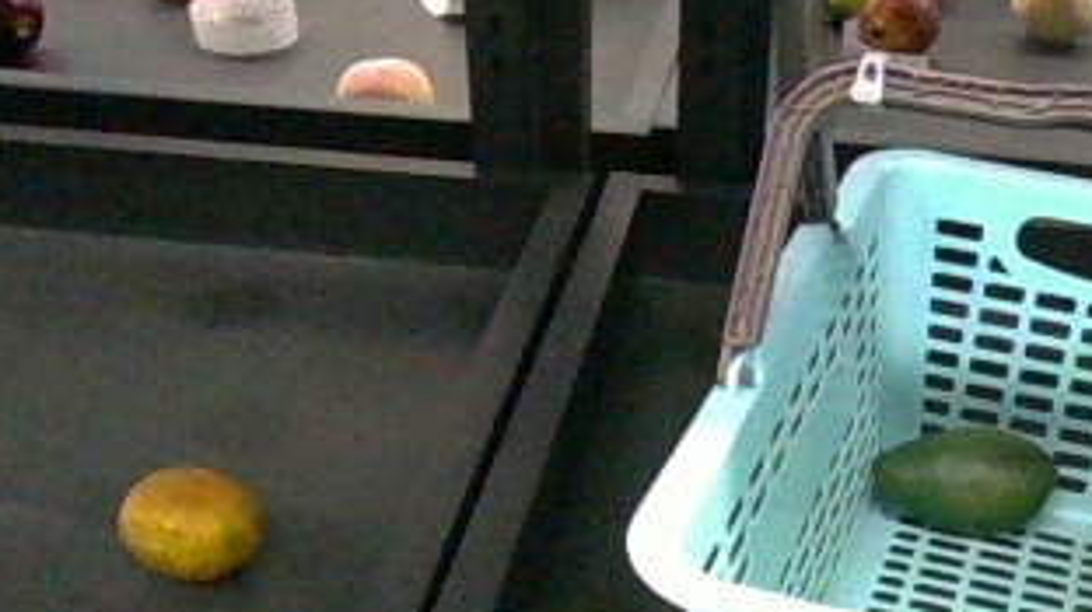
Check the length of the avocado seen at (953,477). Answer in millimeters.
97mm
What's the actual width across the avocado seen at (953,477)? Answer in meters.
0.056m
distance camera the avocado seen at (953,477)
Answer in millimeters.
744mm
